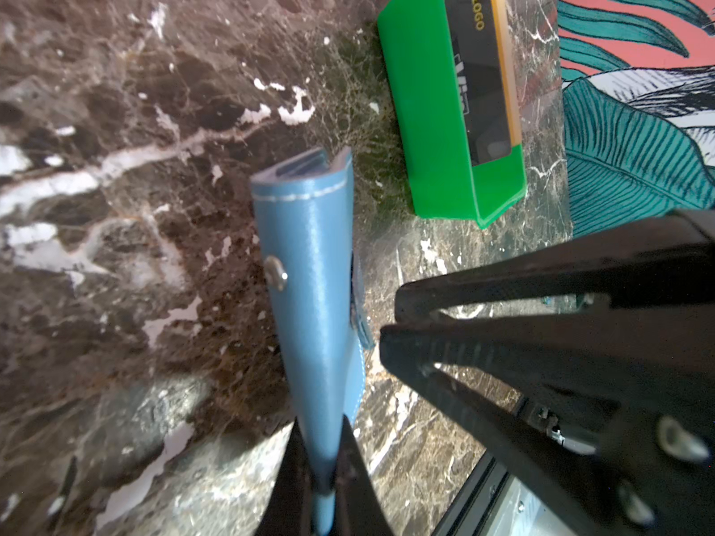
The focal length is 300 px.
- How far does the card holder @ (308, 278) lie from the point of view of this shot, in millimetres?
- 53 mm
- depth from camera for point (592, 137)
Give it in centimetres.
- 57.2 cm
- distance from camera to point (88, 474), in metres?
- 0.077 m
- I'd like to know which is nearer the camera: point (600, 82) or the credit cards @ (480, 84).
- the credit cards @ (480, 84)
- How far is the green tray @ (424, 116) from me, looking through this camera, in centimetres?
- 16.8 cm
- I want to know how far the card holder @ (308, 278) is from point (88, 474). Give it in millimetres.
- 88 mm
